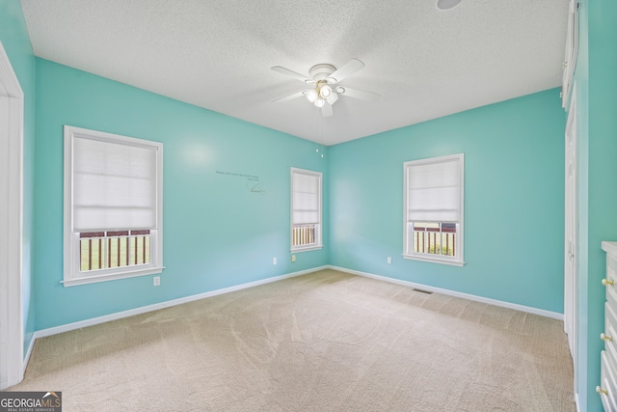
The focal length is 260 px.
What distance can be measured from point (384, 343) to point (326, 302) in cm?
120

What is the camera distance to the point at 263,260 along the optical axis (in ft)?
14.8

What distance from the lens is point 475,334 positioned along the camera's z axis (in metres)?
2.69

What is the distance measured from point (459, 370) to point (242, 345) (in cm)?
188

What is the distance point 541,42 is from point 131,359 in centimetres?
446

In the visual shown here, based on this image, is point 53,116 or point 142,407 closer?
point 142,407

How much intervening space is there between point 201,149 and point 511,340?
432 centimetres

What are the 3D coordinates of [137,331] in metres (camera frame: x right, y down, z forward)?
(-1.79, 1.31, 2.72)

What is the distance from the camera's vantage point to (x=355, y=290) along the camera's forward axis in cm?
412

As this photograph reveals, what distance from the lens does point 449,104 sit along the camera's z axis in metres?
3.58

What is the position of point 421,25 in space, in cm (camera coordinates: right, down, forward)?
(90, -143, 206)

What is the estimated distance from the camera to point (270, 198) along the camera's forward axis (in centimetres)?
463

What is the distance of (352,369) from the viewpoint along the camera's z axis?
6.89 ft

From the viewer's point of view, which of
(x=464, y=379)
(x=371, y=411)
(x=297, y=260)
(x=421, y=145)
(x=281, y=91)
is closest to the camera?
(x=371, y=411)

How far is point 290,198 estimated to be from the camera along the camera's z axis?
195 inches

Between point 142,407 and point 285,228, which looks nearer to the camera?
point 142,407

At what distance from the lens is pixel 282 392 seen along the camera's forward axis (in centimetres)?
183

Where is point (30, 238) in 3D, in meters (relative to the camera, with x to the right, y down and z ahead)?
(-2.51, 0.30, 2.34)

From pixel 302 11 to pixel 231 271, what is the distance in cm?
348

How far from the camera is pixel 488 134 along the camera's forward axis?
360cm

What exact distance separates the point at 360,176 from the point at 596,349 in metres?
4.06

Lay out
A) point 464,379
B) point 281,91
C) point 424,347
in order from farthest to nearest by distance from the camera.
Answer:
point 281,91, point 424,347, point 464,379

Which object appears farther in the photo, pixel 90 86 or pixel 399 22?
pixel 90 86
